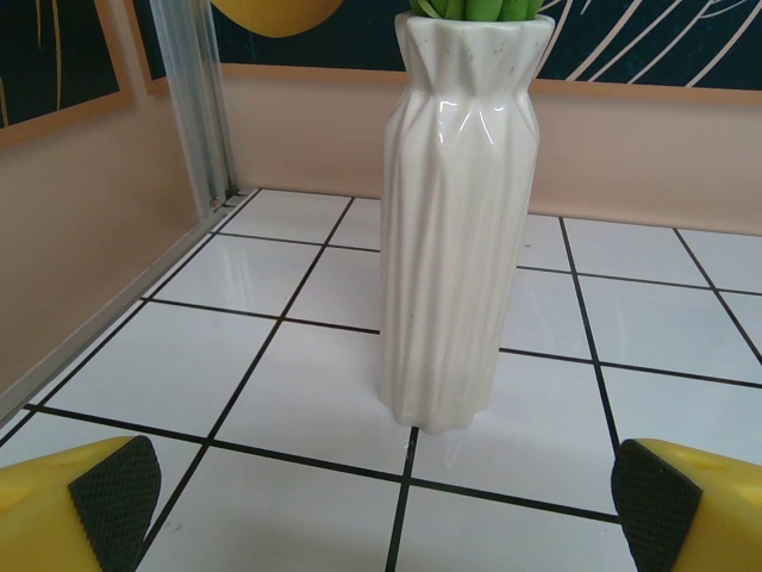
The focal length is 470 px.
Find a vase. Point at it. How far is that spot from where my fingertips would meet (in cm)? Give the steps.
Where the fingertips would meet: at (385, 460), depth ≈ 9.4 cm
Vase: at (461, 130), depth ≈ 15.4 cm
Forward = object depth - fingertip depth = 15.4 - 9.4 = 6.0 cm
Right of the fingertips ≈ 2.6 cm
Down from the fingertips ≈ -8.6 cm
Straight-line distance = √(forward² + right² + down²) = √(6.0² + 2.6² + (-8.6)²) = 10.8 cm
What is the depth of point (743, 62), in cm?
38.0
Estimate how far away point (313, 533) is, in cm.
19.5
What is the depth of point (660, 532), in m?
0.079
